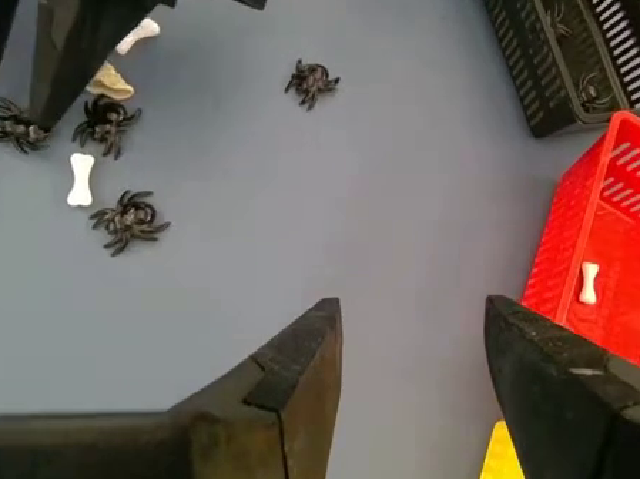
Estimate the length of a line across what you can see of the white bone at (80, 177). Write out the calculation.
Real size ≈ 2.5 cm
Endpoints: (79, 206), (81, 154)
Size in pixels = sqrt((81 - 79)^2 + (206 - 154)^2) = 52 px
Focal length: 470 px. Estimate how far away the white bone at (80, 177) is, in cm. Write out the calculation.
Depth = focal length * real size / size in pixels = 470 * 2.5 / 52 = 22.6 cm
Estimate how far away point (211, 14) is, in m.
0.254
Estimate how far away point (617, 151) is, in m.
0.260
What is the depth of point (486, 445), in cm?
23.7
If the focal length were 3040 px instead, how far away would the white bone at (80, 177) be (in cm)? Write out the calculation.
Depth = focal length * real size / size in pixels = 3040 * 2.5 / 52 = 146.2 cm
